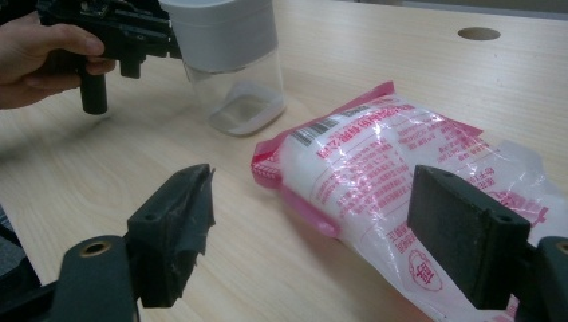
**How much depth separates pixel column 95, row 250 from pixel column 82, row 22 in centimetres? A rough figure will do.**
Approx. 18 centimetres

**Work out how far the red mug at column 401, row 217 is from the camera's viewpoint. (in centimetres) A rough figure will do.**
Not in frame

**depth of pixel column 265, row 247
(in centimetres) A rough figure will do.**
Approx. 19 centimetres

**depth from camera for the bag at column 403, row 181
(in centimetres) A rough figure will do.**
Approx. 16 centimetres

